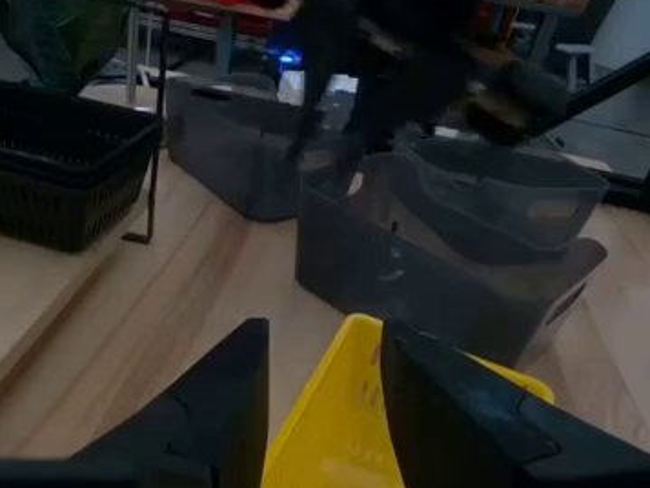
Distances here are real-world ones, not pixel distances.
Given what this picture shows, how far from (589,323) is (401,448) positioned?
1.565 feet

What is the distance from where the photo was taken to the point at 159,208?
1.774 ft

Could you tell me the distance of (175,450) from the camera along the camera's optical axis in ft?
0.193

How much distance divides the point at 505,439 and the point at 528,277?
34.8 centimetres

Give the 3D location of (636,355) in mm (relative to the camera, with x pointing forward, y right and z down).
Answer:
(488, 248, 90)

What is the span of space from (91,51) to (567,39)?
3.923 meters

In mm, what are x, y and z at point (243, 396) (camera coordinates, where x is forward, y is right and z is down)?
(73, -10, 19)

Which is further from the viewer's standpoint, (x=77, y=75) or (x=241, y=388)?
(x=77, y=75)

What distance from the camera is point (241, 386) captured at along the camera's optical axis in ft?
0.248

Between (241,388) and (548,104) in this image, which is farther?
(548,104)

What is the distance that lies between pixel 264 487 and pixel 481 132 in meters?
0.217

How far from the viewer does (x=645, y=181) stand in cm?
79.3

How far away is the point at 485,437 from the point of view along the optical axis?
67mm

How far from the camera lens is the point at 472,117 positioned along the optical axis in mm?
326

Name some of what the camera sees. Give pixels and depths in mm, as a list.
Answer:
- cornerwise basket [328,443]: 321 mm

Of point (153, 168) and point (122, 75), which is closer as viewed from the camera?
point (153, 168)

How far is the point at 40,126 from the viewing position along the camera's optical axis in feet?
1.569

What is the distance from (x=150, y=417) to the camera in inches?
2.60
